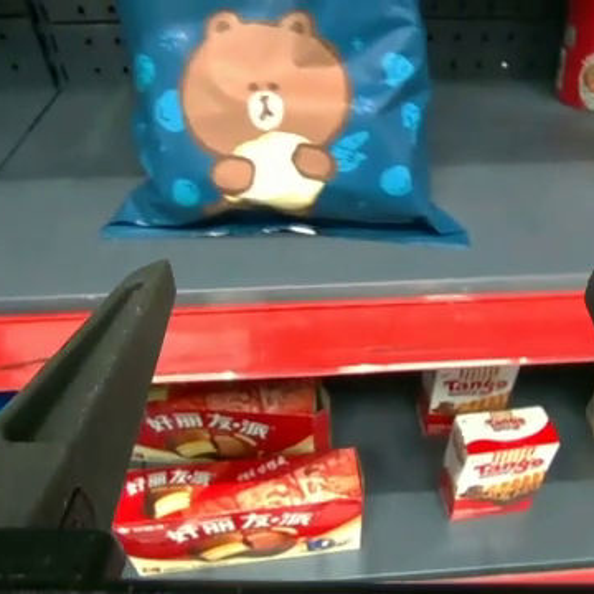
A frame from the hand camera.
Q1. If an object sitting exactly at the photo's centre swapped places with the orange box at (504, 444), which way would that object move, right or left?
A1. right

Q2. Gust hitting the orange box at (504, 444) on its centre-facing side: would it move right or left in the photo?
A2. right

